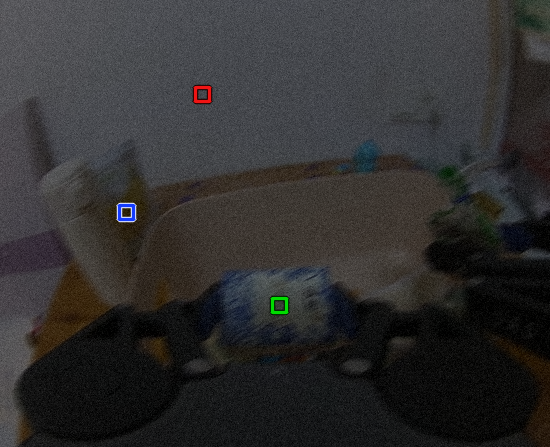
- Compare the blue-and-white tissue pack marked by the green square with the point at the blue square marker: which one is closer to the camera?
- The blue-and-white tissue pack marked by the green square
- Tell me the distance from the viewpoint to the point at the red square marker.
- 44.4 centimeters
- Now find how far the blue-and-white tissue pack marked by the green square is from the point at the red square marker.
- 44.5 centimeters
